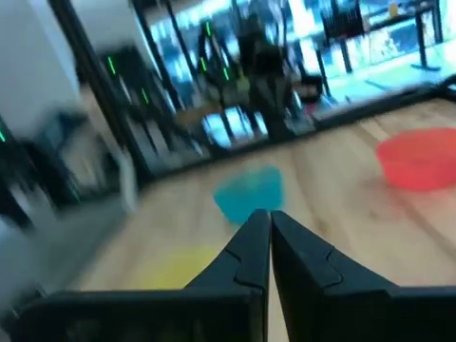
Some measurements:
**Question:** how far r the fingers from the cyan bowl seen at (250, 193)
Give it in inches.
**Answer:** 14.3 in

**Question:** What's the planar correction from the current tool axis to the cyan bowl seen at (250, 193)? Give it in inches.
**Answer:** 0.4 in left and 5.5 in down

